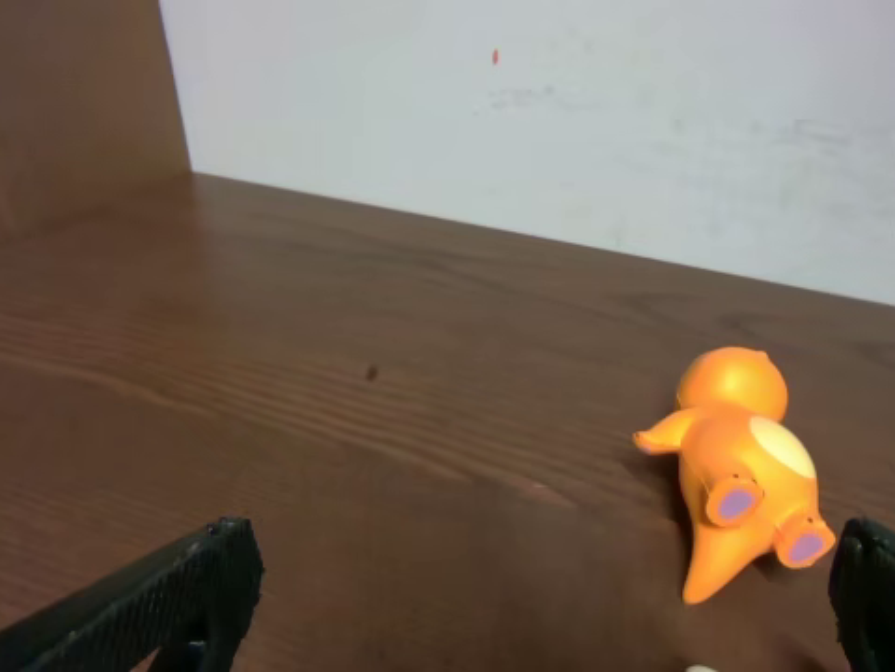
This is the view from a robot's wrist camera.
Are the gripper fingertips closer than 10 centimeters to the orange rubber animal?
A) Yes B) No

B) No

